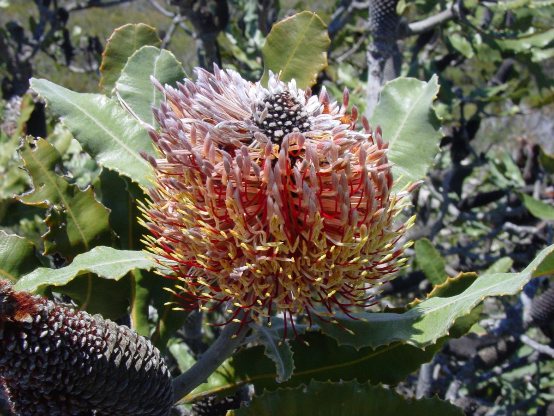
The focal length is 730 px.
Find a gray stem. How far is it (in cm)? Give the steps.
Pixel: (210, 358)
Edge pixels: (175, 402), (246, 318)
Span in pixels = sqrt((246 - 175)^2 + (402 - 318)^2) = 110 px
True span ≈ 3.9 cm
Distance from the camera = focal length * true span / span in pixels = 730 * 3.9 / 110 = 25.9 cm
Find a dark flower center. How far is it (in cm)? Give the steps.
Pixel: (282, 117)
Edge pixels: (254, 123), (305, 112)
Span in pixels = sqrt((305 - 254)^2 + (123 - 112)^2) = 52 px
True span ≈ 1.7 cm
Distance from the camera = focal length * true span / span in pixels = 730 * 1.7 / 52 = 23.9 cm
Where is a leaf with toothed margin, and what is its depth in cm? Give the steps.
Pixel: (324, 363)
Edge pixels: (184, 399), (468, 330)
Span in pixels = sqrt((468 - 184)^2 + (399 - 330)^2) = 292 px
True span ≈ 11.0 cm
Distance from the camera = focal length * true span / span in pixels = 730 * 11.0 / 292 = 27.5 cm
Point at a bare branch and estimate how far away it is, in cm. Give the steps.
Pixel: (432, 21)
Edge pixels: (405, 33), (455, 11)
Span in pixels = sqrt((455 - 405)^2 + (33 - 11)^2) = 55 px
True span ≈ 4.0 cm
Distance from the camera = focal length * true span / span in pixels = 730 * 4.0 / 55 = 53.1 cm
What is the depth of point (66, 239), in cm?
26.9
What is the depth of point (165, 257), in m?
0.250
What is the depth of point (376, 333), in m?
0.251
